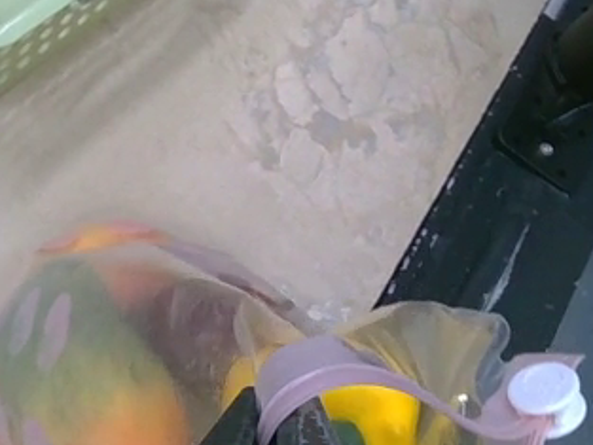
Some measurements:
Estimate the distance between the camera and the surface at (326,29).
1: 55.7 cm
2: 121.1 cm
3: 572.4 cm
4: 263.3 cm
1
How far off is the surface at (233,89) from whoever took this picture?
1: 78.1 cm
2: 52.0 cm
2
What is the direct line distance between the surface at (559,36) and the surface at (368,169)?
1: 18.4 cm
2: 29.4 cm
1
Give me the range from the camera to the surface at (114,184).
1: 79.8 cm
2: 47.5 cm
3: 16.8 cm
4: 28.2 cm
2
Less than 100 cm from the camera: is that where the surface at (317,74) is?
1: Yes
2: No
1
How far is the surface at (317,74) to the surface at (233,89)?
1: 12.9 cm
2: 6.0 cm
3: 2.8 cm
2
